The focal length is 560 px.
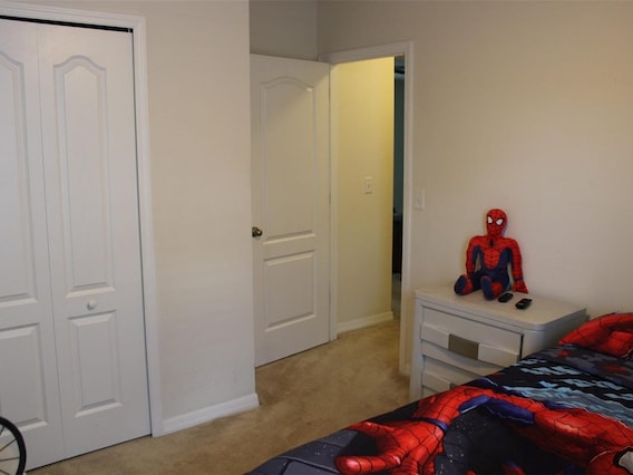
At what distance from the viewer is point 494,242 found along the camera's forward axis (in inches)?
111

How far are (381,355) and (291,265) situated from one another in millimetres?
863

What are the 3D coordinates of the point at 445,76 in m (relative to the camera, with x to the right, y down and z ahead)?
(0.71, -0.88, 3.04)

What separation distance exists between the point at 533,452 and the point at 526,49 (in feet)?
6.36

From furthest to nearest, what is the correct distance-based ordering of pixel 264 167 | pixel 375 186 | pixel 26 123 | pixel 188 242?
pixel 375 186, pixel 264 167, pixel 188 242, pixel 26 123

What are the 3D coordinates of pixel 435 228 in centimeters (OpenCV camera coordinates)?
(68, -5, 318)

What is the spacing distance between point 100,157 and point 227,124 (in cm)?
63

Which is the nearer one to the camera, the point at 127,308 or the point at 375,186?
the point at 127,308

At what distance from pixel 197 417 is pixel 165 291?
691mm

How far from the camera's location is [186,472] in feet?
7.93

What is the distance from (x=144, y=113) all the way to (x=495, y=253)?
5.93 feet

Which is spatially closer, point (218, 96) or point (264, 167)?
point (218, 96)

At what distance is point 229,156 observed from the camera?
9.08ft

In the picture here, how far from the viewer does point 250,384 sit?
3.01 m

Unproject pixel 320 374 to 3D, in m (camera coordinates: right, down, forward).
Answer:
(0.02, 0.85, 3.48)

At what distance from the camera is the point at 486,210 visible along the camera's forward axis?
2.91 meters

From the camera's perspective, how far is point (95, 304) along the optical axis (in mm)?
2487

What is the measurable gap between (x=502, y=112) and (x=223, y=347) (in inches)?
73.1

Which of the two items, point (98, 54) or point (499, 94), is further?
point (499, 94)

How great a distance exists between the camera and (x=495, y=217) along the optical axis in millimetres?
2802

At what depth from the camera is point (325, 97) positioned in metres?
3.76

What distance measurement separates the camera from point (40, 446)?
8.01ft

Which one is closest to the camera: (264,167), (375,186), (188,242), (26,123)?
(26,123)
